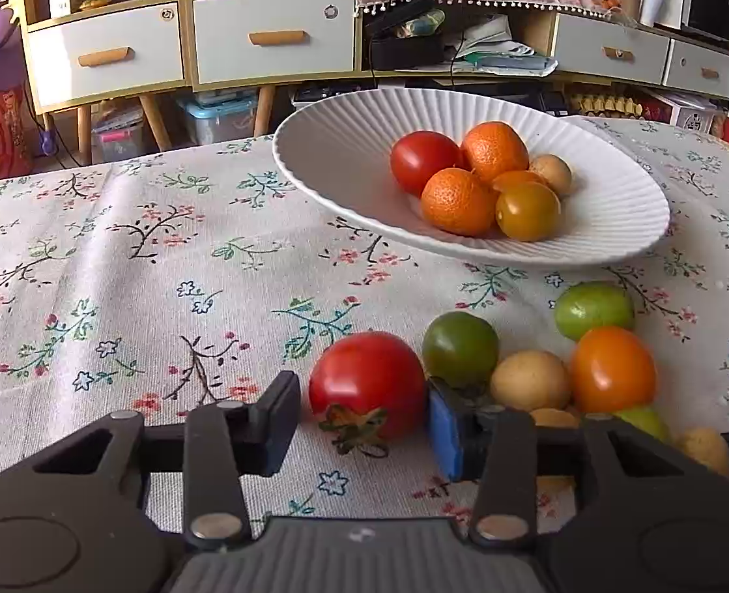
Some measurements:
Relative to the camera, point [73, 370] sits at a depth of 16.5 cm.
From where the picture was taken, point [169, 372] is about 17.2 cm away.
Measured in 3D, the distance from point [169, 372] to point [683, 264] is 26.7 cm.
